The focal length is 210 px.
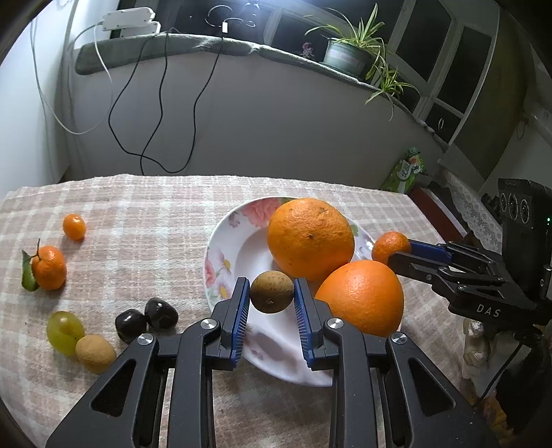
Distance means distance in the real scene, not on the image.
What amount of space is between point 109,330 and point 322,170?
720 millimetres

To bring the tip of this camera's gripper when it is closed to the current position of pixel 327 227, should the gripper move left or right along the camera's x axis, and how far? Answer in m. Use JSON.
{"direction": "right", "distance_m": 0.041}

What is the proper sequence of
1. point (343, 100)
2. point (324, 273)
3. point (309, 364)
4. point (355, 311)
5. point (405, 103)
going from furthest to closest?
point (405, 103) → point (343, 100) → point (324, 273) → point (355, 311) → point (309, 364)

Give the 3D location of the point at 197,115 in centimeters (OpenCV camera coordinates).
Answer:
(-17.7, -27.0, 42.7)

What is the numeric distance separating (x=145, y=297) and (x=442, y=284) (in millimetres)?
224

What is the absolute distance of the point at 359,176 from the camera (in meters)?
0.789

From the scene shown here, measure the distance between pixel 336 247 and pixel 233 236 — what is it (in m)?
0.082

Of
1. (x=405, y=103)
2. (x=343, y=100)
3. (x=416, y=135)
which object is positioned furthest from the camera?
(x=405, y=103)

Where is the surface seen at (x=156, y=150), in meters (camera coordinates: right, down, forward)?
(-0.286, -0.195, 0.445)

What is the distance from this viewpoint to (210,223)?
0.691ft

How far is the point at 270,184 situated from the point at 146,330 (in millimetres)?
237

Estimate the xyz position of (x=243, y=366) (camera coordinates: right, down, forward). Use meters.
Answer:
(-0.020, 0.097, 0.127)

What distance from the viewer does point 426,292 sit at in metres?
0.230

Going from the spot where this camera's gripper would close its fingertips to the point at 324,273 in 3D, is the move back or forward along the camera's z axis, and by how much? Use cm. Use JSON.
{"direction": "forward", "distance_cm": 2.3}

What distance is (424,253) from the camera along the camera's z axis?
169 millimetres

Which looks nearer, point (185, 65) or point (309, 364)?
point (309, 364)

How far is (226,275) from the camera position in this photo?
148 mm

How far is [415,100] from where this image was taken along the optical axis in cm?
138.5

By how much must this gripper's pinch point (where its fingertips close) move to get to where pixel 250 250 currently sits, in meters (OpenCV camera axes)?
(-0.018, -0.016, 0.052)

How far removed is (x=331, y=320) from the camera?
3.16 inches

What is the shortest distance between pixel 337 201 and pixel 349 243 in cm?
17.0

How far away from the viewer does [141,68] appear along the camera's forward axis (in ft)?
0.928

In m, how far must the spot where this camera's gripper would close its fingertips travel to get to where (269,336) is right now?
0.040

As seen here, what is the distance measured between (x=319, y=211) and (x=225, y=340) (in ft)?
0.393

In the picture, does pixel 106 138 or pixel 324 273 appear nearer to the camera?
pixel 324 273

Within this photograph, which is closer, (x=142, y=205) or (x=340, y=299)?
(x=340, y=299)

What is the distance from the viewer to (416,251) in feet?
0.572
